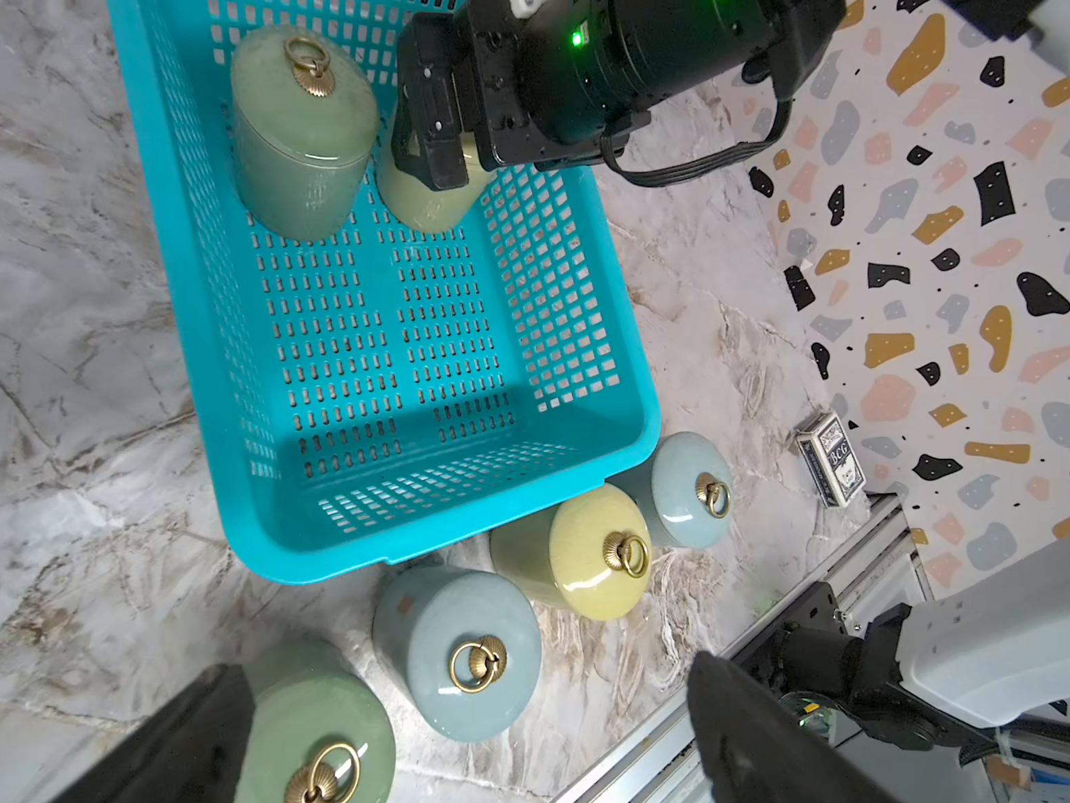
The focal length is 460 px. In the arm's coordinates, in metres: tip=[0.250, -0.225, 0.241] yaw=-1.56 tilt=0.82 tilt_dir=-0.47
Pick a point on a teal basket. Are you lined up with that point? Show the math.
Teal basket: at (425, 391)
Where the gripper would land if lowered straight down: (314, 587)
Gap right in the picture ≈ 0.069 m
Gap up in the picture ≈ 0.129 m
Picture right, in the arm's axes = (cos(yaw), sin(yaw)) = (cos(-1.56), sin(-1.56)) = (0.011, -1.000)
Picture up, in the arm's axes = (-sin(yaw), cos(yaw)) = (1.000, 0.011)
Move = gap right · picture right + gap up · picture up = 0.069 · (0.011, -1.000) + 0.129 · (1.000, 0.011) = (0.130, -0.068) m
New position = tip + move = (0.250, -0.225) + (0.130, -0.068) = (0.380, -0.293) m
Distance to move = √(0.130² + (-0.068)²) = 0.147 m
Lined up (within 0.02 m)? 0.147 ≥ 0.02, so no
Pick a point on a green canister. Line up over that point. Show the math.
Green canister: at (321, 750)
Where the gripper would land if lowered straight down: (314, 587)
Gap right in the picture ≈ -0.007 m
Gap up in the picture ≈ -0.056 m
Picture right, in the arm's axes = (cos(yaw), sin(yaw)) = (cos(-1.56), sin(-1.56)) = (0.011, -1.000)
Picture up, in the arm's axes = (-sin(yaw), cos(yaw)) = (1.000, 0.011)
Move = gap right · picture right + gap up · picture up = -0.007 · (0.011, -1.000) + (-0.056) · (1.000, 0.011) = (-0.056, 0.006) m
New position = tip + move = (0.250, -0.225) + (-0.056, 0.006) = (0.194, -0.219) m
Distance to move = √((-0.056)² + 0.006²) = 0.056 m
Lined up before the move (within 0.02 m)? 0.056 ≥ 0.02, so no
